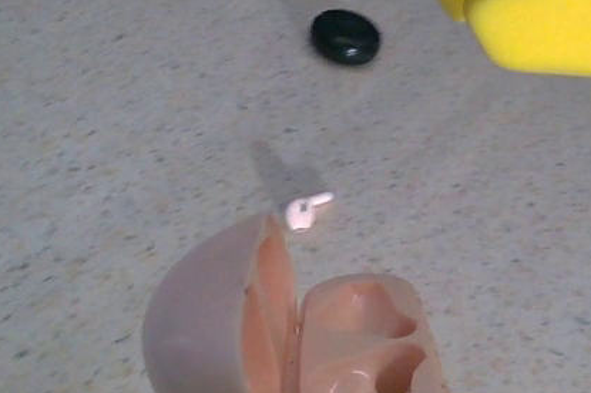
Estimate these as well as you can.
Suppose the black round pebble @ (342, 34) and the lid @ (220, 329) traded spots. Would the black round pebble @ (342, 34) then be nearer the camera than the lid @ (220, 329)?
yes
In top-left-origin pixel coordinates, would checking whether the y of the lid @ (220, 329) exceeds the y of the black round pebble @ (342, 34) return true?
yes
